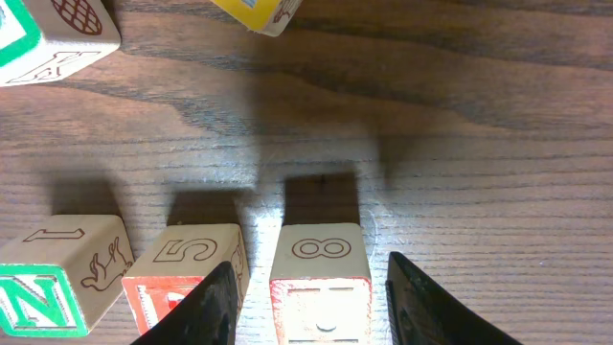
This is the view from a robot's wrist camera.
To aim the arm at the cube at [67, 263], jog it seven centimetres left and one centimetre up.
